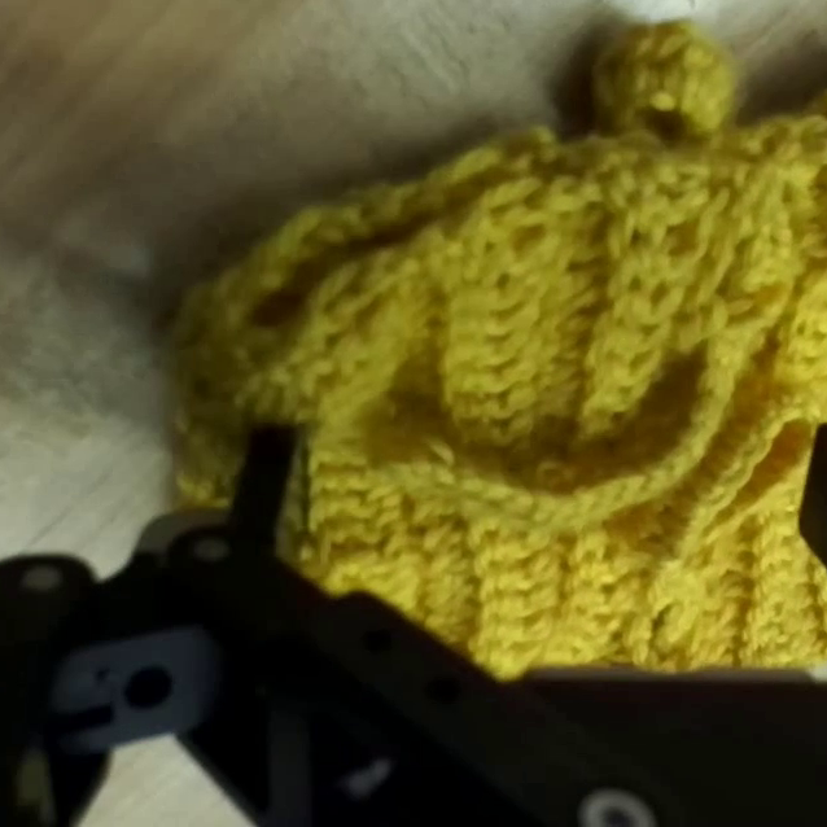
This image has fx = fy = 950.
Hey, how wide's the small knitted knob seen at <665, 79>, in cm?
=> 2.2
